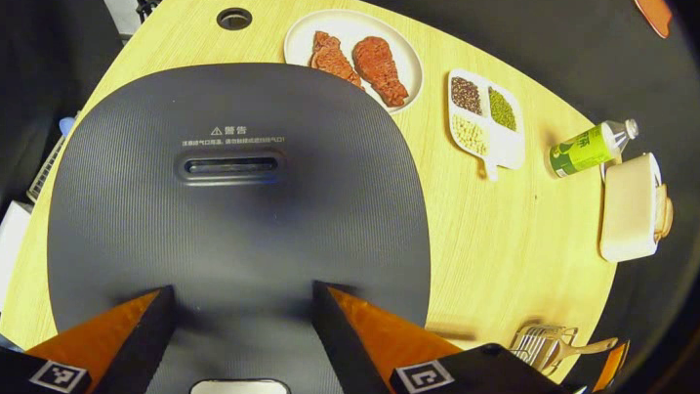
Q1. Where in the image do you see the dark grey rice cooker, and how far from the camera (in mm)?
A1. (240,225), 153 mm

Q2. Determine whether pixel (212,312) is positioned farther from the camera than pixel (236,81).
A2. No

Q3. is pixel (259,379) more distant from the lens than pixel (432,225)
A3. No

